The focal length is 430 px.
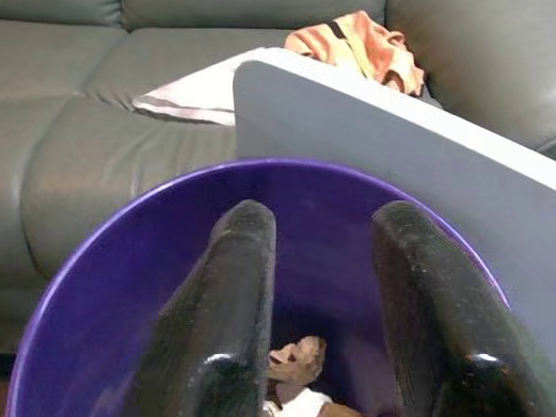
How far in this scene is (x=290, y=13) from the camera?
2.721 feet

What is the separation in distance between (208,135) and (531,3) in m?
0.469

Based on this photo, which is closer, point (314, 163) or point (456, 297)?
point (456, 297)

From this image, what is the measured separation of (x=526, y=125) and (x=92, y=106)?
562 millimetres

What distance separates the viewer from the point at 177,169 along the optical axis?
0.525 meters

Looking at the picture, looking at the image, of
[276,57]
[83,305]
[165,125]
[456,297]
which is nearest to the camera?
[456,297]

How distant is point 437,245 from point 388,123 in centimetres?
23.0

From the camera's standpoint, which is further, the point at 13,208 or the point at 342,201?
the point at 13,208

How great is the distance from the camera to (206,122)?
0.625 metres

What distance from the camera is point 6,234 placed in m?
0.524

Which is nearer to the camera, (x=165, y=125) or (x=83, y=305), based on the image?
(x=83, y=305)

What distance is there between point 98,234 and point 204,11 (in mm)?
684

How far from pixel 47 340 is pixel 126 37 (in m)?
0.728

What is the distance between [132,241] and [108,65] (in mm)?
544

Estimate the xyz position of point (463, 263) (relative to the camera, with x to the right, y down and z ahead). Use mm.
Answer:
(30, 9, 69)

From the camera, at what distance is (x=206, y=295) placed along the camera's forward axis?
6.4 cm

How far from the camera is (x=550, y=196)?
24.5 cm

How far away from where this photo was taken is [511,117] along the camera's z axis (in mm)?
482

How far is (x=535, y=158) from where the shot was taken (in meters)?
0.257

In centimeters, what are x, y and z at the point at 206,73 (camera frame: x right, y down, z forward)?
(-11.3, -21.5, 68.3)

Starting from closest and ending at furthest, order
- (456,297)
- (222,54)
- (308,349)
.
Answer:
(456,297)
(308,349)
(222,54)

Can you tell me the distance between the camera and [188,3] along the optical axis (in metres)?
0.829

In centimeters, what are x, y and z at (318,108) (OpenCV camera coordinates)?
(3.0, -7.5, 31.9)
